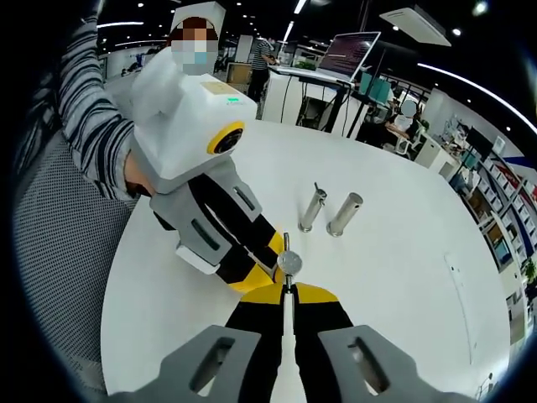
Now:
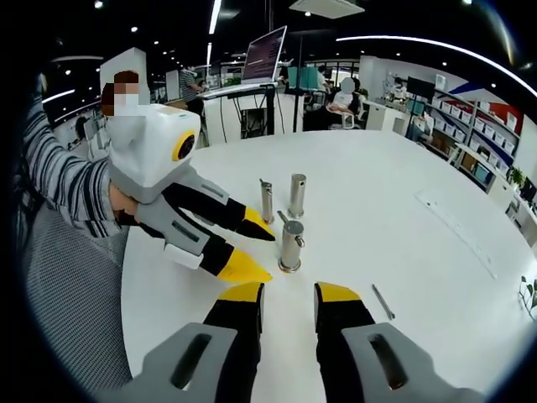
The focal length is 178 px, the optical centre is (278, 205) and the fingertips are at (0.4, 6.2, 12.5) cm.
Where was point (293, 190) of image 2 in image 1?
[344, 208]
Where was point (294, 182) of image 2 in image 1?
[348, 201]
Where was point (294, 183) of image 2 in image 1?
[349, 202]
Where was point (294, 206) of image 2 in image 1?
[337, 225]
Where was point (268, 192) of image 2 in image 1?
[321, 202]
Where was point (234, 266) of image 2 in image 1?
[251, 279]
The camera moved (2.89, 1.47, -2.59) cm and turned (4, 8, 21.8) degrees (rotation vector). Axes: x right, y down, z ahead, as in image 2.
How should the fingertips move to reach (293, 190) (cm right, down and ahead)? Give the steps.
Same point in image 1: (344, 208)
Lens distortion: too large to triangulate
Estimated depth: about 24.2 cm
Right of the camera = (x - centre x) * depth / focal length = (293 - 278) * 24.2 / 178 = 2.0 cm
Down from the camera = (y - centre y) * depth / focal length = (190 - 205) * 24.2 / 178 = -2.0 cm
From the fingertips = (right, down, depth) - fingertips = (2.0, -2.0, 24.2) - (0.4, 6.2, 12.5) = (1.6, -8.2, 11.7) cm
Between the fingers? no
